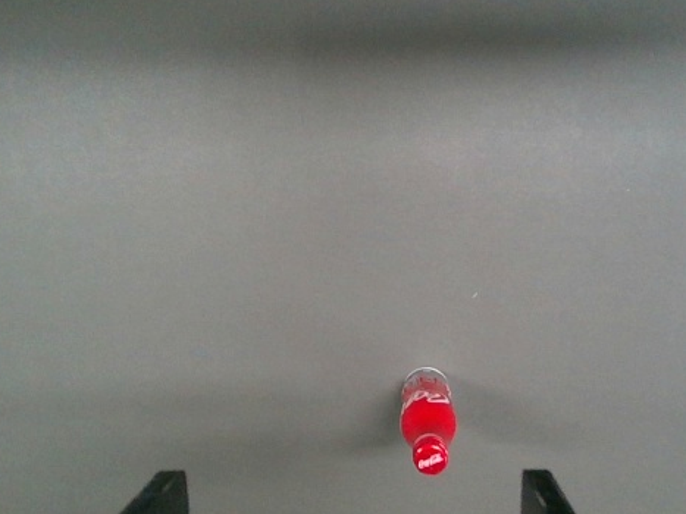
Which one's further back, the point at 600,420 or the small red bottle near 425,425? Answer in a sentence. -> In this photo, of the point at 600,420 and the small red bottle near 425,425, the more distant one is the point at 600,420.
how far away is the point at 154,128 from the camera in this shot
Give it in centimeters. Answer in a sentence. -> The range from the camera to the point at 154,128 is 63.2cm.
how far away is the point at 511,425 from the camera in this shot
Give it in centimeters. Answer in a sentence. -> The distance between the lens and the point at 511,425 is 62.6cm.
